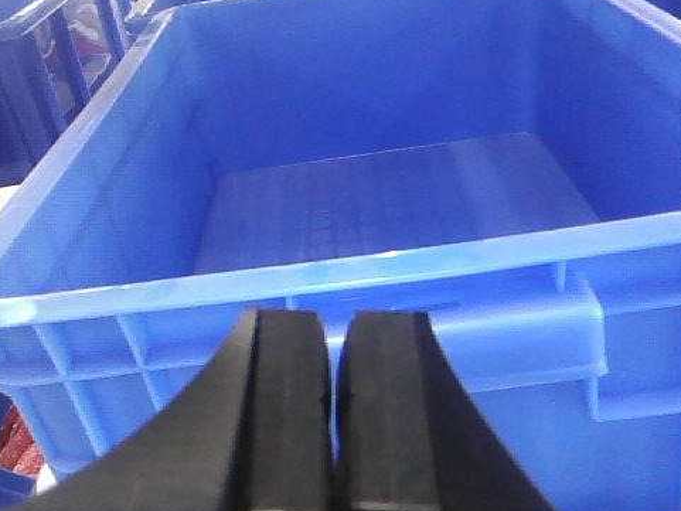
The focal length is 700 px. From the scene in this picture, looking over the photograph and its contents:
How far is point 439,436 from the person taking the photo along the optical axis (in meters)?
0.088

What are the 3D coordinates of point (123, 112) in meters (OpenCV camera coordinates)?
(-0.128, -0.085, 0.406)

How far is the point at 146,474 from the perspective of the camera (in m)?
0.074

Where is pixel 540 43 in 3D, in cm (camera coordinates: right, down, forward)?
(15.8, -16.8, 55.1)

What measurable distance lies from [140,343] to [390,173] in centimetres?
39.7

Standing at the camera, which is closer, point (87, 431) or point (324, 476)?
point (324, 476)

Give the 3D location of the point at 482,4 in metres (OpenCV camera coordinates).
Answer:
(0.116, -0.206, 0.567)

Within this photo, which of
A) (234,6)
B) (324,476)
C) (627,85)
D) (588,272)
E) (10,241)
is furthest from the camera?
(234,6)

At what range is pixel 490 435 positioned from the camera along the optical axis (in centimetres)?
9.0

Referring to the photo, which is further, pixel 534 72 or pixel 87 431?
pixel 534 72

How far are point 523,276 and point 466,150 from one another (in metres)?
0.409

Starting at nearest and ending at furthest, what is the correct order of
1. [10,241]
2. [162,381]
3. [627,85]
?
[162,381] < [10,241] < [627,85]

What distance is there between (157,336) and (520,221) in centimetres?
33.8

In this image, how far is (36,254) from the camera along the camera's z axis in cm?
28.4

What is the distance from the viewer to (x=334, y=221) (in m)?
0.550

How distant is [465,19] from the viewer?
573 millimetres

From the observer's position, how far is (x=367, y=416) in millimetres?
92

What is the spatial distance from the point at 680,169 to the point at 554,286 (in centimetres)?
18.0

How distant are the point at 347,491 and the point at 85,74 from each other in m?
0.719

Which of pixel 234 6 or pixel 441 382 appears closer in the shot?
pixel 441 382

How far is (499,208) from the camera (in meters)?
0.530

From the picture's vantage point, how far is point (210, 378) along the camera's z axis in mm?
96

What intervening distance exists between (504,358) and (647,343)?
5.3cm
